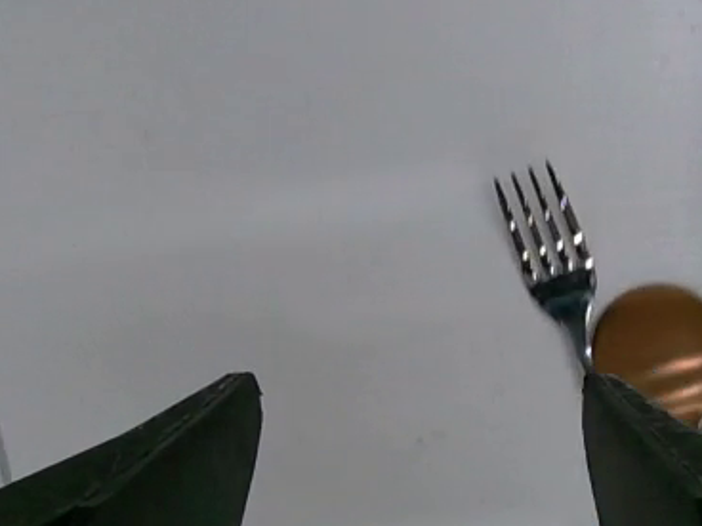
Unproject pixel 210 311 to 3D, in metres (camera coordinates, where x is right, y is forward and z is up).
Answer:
(-0.058, 0.322, -0.021)

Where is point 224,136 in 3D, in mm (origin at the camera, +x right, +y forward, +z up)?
(-49, 307, 50)

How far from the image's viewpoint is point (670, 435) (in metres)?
0.099

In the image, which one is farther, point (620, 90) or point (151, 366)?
point (151, 366)

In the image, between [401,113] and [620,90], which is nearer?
[620,90]

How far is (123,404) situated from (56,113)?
127 millimetres

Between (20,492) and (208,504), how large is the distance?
1.33 inches

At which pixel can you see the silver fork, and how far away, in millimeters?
(546, 237), 275 millimeters

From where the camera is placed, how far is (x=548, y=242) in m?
0.275

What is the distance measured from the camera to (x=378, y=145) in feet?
0.949

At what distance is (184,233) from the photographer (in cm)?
31.9

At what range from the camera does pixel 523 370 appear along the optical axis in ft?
0.943

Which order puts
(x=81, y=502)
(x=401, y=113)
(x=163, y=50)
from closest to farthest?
(x=81, y=502) < (x=401, y=113) < (x=163, y=50)

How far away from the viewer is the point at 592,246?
272 millimetres

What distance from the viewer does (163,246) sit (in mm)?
323

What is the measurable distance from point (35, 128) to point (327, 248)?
0.439 feet

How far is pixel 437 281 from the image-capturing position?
0.291 meters

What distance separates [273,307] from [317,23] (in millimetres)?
113
